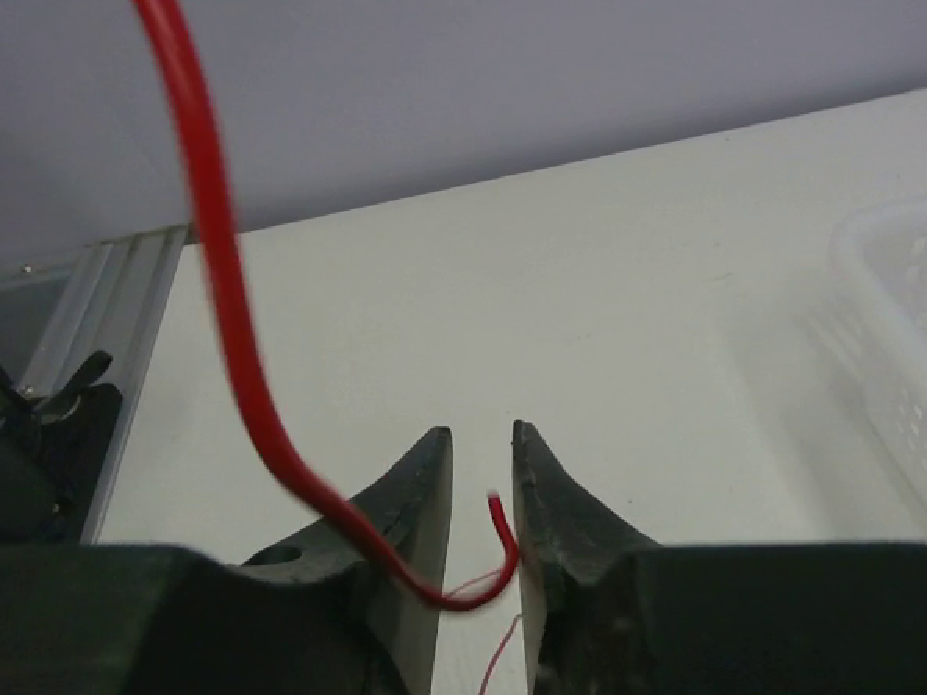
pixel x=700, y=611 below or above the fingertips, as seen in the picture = below
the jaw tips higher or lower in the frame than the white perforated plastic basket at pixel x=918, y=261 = lower
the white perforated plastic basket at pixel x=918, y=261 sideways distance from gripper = right 7.8 inches
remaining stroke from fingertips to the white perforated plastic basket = 5.3 inches
